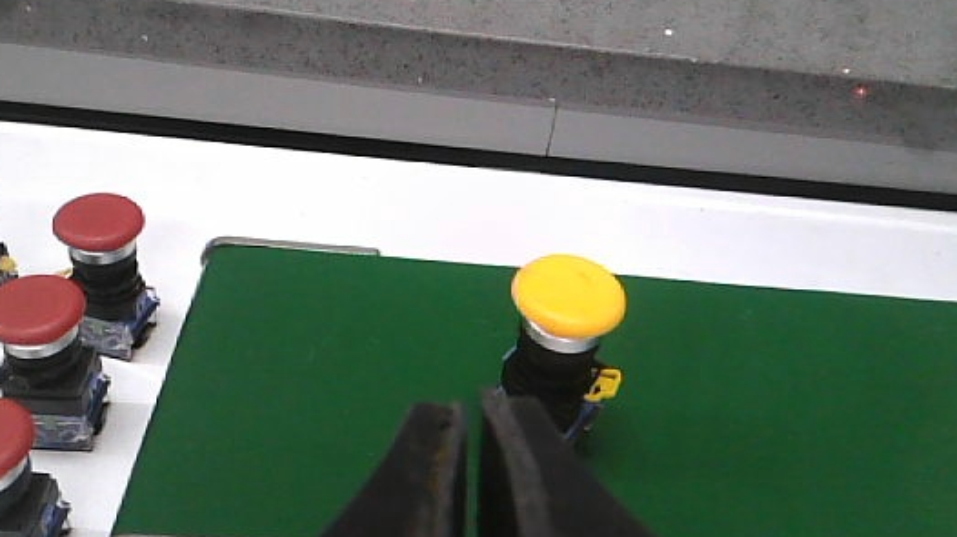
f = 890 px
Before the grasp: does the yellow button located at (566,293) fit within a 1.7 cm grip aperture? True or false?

false

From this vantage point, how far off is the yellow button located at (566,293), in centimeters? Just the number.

30

